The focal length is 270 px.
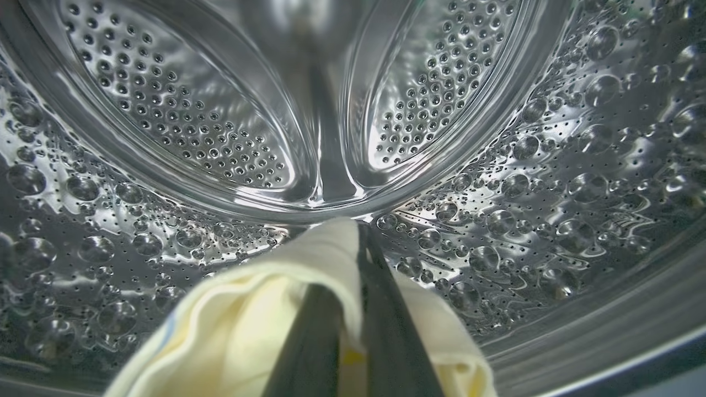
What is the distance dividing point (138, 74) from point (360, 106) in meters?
0.225

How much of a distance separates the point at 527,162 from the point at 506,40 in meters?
0.126

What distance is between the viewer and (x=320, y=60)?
0.862ft

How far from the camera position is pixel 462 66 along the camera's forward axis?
28.5 centimetres

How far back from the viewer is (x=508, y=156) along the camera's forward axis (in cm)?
27.6

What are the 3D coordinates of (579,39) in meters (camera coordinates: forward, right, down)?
(0.225, 0.196, -0.132)

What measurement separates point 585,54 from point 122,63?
1.371 feet

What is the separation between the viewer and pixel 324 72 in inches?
10.62

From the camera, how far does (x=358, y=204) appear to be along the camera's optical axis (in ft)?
1.166

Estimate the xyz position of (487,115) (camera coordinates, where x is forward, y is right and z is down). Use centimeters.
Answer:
(30.1, 15.1, -8.5)

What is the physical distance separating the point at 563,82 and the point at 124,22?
39.7 centimetres

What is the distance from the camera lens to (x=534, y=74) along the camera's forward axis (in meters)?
0.266

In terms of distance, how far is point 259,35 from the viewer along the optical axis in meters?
0.248

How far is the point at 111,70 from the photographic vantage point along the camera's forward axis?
0.249m
